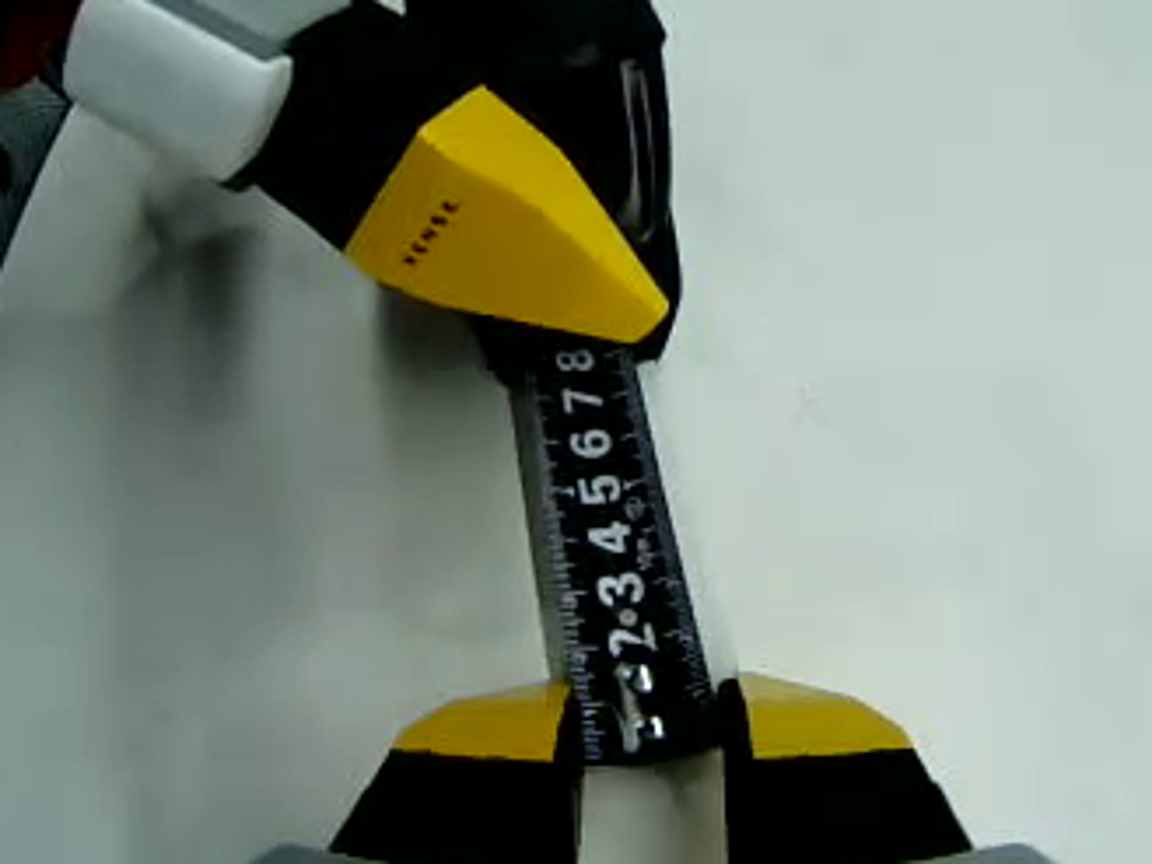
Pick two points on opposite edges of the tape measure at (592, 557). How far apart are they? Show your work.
Actual span: about 2.5 cm
Endpoints: (538, 570), (675, 538)
Apparent span = sqrt((675 - 538)^2 + (570 - 538)^2) = 141 px
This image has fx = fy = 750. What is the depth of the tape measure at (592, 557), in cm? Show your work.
Depth = focal length * actual span / apparent span = 750 * 2.5 / 141 = 13.3 cm
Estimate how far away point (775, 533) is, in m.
0.140
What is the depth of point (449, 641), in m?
0.129
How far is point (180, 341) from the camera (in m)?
0.170
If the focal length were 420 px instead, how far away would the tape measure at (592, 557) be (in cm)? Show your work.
Depth = focal length * actual span / apparent span = 420 * 2.5 / 141 = 7.4 cm
